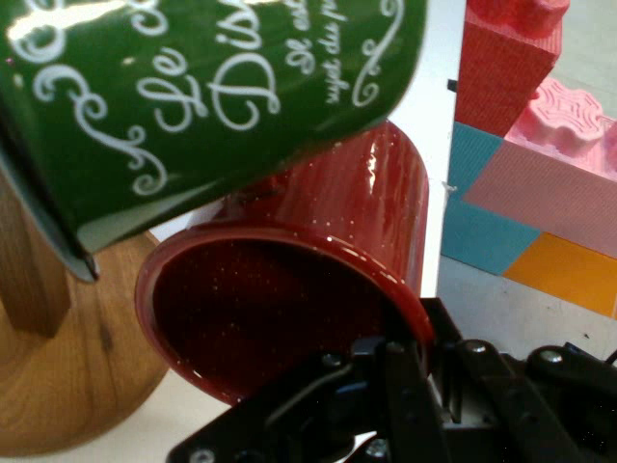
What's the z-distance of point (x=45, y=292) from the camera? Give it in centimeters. 27.9 cm
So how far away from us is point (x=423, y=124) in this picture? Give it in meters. 0.482 m
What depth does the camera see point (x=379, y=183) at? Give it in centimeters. 17.5 cm
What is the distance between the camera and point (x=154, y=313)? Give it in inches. 7.1 in
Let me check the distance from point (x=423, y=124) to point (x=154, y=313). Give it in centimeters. 35.1 cm
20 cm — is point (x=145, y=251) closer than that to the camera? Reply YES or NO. NO
